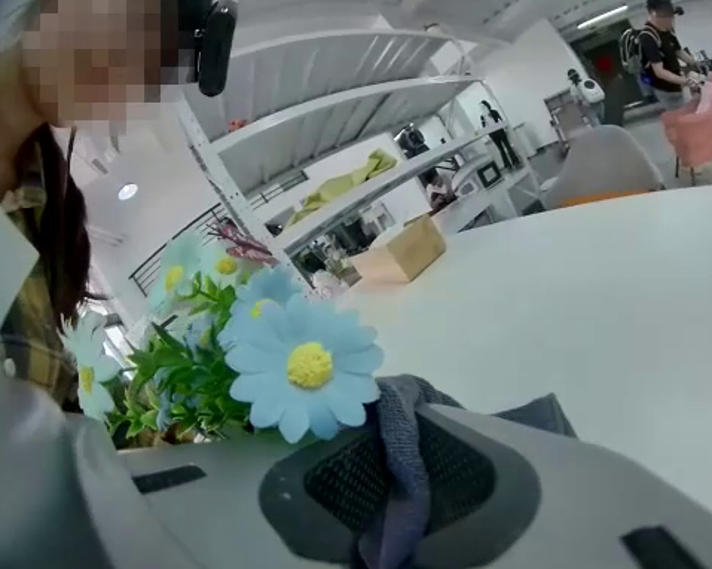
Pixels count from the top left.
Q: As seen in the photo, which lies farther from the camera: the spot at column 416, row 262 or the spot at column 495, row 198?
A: the spot at column 495, row 198
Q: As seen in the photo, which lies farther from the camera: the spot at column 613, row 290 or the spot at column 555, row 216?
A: the spot at column 555, row 216
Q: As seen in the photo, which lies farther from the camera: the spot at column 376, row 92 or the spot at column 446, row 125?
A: the spot at column 446, row 125
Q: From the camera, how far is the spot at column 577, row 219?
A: 0.209 metres
